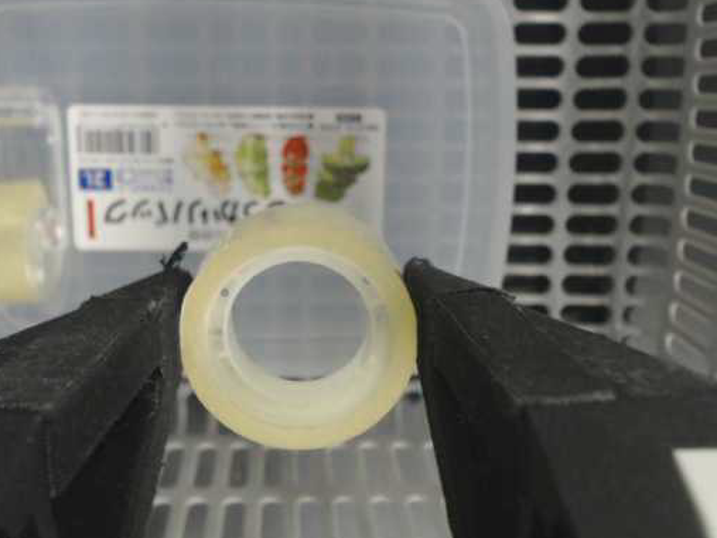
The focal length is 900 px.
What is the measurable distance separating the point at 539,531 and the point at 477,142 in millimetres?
251

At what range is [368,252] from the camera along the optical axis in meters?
0.15

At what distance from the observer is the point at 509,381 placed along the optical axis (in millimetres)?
103

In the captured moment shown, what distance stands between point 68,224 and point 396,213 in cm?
12.1

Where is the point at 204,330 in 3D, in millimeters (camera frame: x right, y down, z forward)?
(-25, 10, 147)

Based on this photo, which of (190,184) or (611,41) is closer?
(190,184)

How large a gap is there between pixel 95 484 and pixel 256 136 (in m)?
0.21

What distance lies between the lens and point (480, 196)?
33.5 centimetres

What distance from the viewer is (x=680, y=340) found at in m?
0.41

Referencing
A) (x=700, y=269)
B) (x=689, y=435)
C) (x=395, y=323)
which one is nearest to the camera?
(x=689, y=435)

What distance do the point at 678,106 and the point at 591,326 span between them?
108 millimetres

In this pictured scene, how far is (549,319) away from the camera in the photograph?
127mm

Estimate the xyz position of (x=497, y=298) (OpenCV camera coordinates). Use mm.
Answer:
(21, 4, 136)

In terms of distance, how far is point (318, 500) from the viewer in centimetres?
37.2

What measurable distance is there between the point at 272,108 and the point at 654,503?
260 mm

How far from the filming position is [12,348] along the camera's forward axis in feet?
0.37

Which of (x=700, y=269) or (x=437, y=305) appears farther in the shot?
(x=700, y=269)

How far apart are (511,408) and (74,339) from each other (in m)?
0.06

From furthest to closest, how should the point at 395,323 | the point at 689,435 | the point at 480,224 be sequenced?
the point at 480,224, the point at 395,323, the point at 689,435

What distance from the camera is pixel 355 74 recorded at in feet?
1.06

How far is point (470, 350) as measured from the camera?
0.377ft

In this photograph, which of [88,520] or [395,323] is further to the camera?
[395,323]

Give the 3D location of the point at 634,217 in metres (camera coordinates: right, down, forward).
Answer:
(0.129, -0.024, 0.428)
